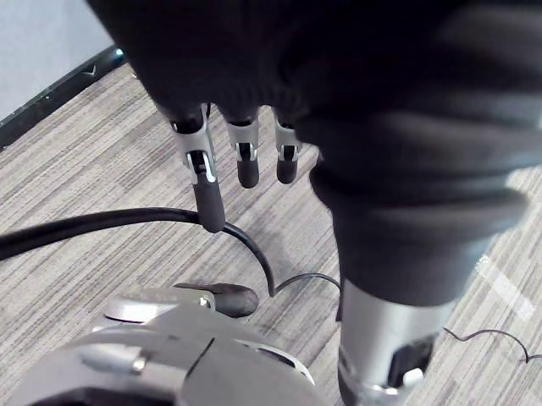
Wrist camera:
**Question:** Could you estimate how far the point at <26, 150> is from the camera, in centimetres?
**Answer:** 50.3

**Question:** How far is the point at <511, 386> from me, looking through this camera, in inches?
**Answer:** 24.8

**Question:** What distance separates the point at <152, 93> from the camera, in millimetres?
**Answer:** 89

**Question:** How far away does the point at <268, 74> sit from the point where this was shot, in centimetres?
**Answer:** 6.3

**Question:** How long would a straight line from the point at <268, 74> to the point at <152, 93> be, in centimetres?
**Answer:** 5.0

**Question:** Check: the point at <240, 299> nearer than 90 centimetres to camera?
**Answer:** Yes

